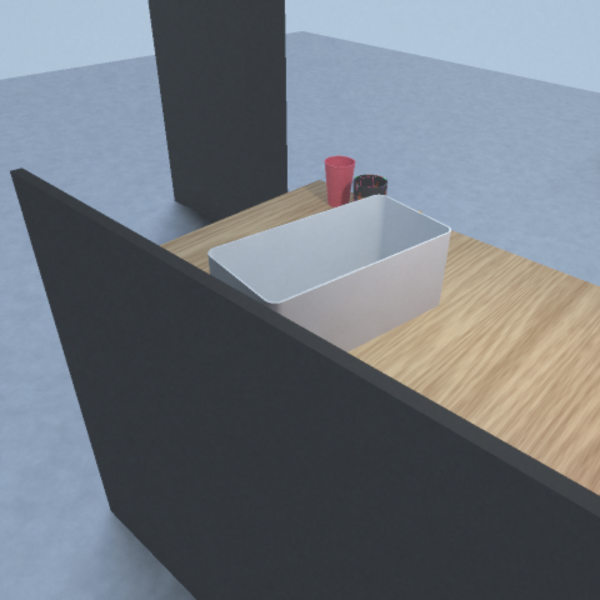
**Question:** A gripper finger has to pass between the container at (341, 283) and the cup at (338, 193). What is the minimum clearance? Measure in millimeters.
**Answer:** 254 millimeters

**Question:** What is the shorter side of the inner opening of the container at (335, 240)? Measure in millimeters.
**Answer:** 182 millimeters

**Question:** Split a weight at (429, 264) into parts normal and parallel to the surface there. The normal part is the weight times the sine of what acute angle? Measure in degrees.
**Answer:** 0°

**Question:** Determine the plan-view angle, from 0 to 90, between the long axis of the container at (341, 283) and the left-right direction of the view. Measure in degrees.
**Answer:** 37°

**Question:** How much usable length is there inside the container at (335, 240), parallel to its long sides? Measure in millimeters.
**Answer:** 374 millimeters

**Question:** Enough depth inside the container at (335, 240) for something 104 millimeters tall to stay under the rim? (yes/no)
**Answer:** yes

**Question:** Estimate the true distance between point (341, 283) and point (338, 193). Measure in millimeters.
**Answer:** 561 millimeters

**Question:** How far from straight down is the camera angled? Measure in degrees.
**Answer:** 56°

